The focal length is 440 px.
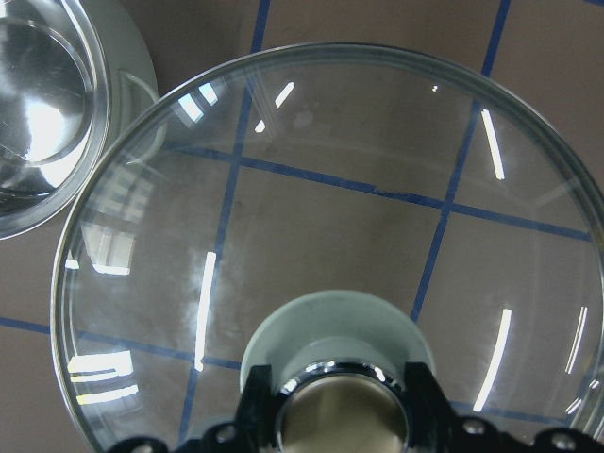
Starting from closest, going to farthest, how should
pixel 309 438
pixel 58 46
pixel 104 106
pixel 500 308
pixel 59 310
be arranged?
pixel 309 438 → pixel 59 310 → pixel 104 106 → pixel 58 46 → pixel 500 308

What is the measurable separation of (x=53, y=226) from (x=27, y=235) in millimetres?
30

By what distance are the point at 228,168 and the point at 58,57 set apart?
18.8 centimetres

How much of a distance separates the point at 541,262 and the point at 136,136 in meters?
0.44

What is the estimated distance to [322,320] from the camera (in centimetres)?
15.5

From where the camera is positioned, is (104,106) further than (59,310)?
Yes

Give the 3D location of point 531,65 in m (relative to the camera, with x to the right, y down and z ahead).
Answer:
(0.234, -0.165, 0.453)

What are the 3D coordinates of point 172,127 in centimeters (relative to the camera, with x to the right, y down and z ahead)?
(-6.4, -4.5, 20.5)

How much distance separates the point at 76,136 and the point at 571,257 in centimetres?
51.4

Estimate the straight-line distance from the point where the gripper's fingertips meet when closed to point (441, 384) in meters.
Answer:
0.41

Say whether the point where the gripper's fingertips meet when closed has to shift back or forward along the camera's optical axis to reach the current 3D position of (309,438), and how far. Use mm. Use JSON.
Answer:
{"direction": "back", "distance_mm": 33}

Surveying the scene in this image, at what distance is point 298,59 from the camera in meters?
0.19

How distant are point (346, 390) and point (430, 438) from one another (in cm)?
2.7

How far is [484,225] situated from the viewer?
1.600ft

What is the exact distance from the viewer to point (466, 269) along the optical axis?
497 mm

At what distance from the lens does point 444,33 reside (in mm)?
444

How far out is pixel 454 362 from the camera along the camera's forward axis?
516 mm

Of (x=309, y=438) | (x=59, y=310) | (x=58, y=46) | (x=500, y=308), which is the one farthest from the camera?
(x=500, y=308)

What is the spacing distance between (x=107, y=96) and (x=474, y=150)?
0.989 ft

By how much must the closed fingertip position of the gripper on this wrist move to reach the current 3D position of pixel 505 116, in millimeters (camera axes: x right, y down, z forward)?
(75, -107, 30)

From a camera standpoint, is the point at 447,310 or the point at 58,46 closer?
the point at 58,46

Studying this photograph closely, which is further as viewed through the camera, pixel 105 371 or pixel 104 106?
pixel 104 106

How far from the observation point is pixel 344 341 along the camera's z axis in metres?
0.15

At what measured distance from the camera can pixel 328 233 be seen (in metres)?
0.47

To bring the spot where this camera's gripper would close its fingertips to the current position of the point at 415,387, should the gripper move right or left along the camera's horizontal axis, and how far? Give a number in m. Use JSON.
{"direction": "right", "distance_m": 0.023}

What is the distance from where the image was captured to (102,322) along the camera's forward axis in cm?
22.4

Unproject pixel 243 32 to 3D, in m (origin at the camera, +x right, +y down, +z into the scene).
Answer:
(-0.064, -0.192, 0.439)
